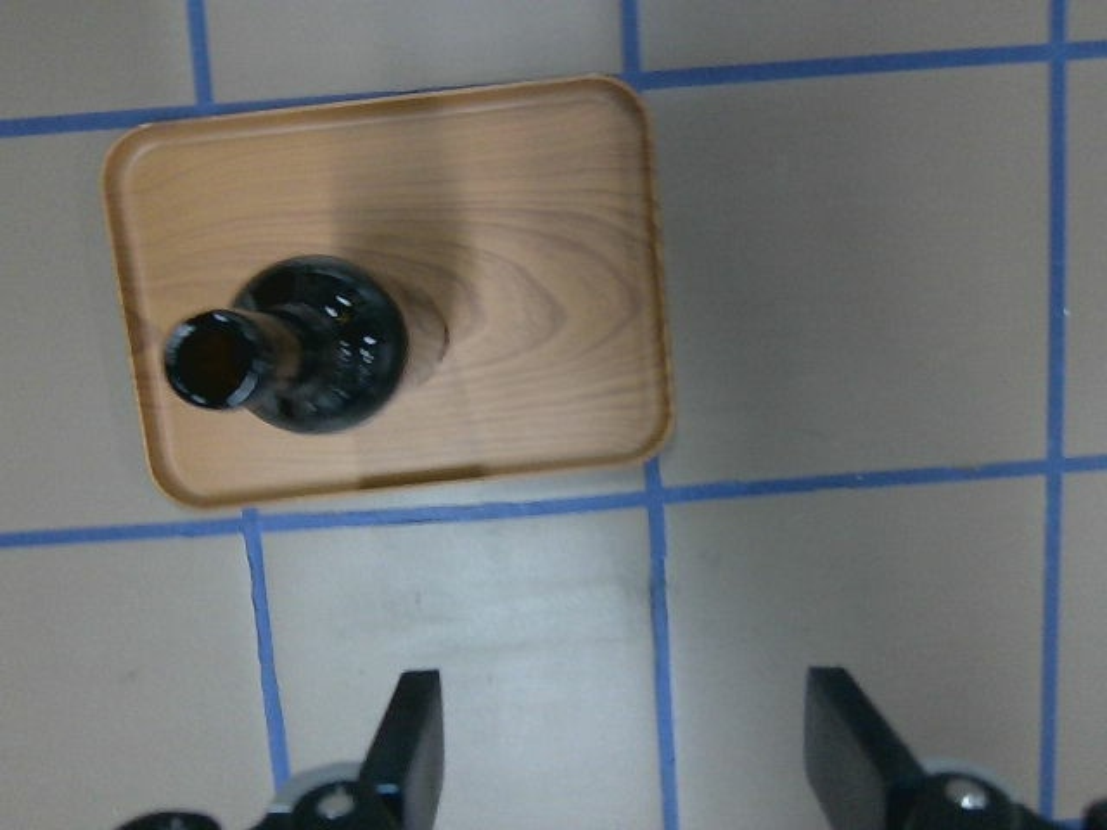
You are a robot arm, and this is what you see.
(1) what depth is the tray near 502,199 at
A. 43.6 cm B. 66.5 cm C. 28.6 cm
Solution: A
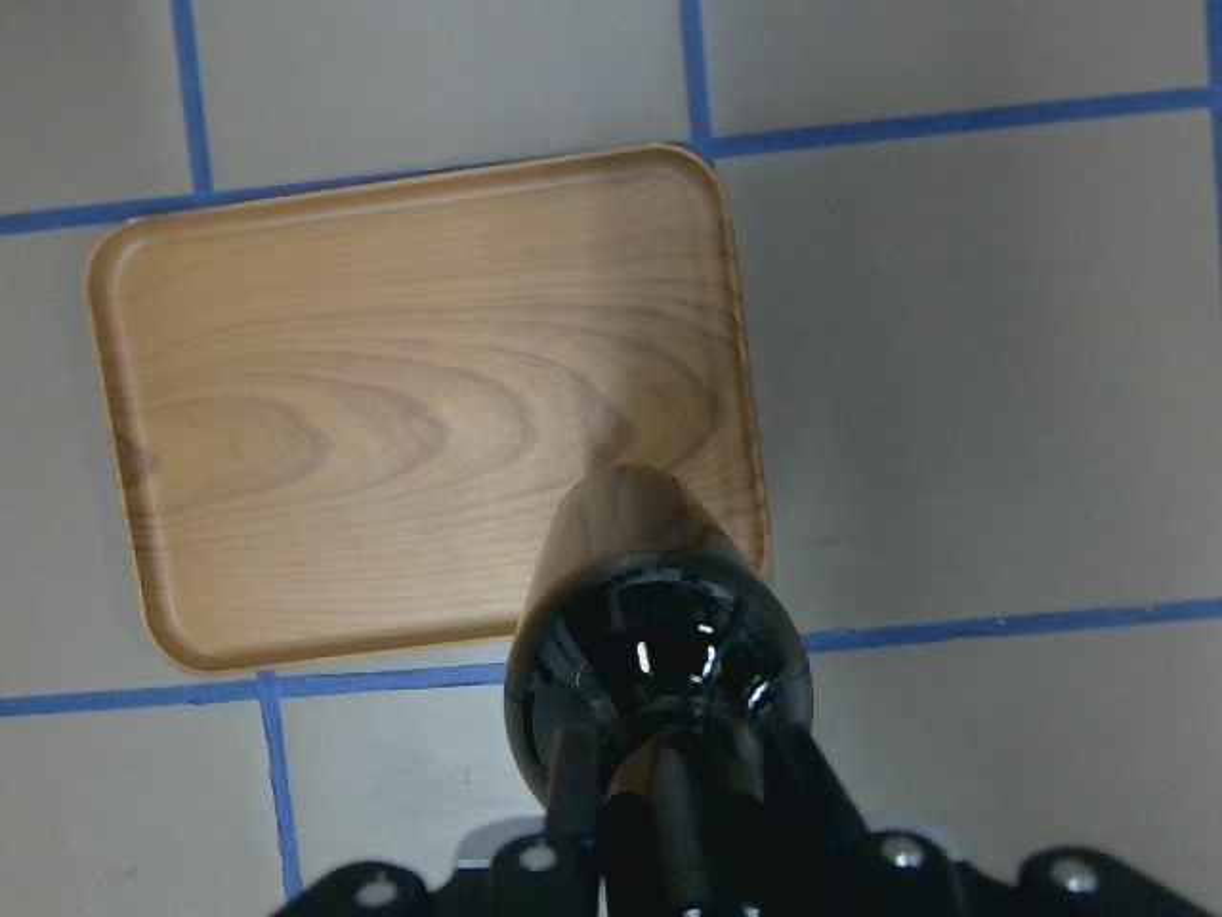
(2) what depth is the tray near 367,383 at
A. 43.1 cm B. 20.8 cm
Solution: A
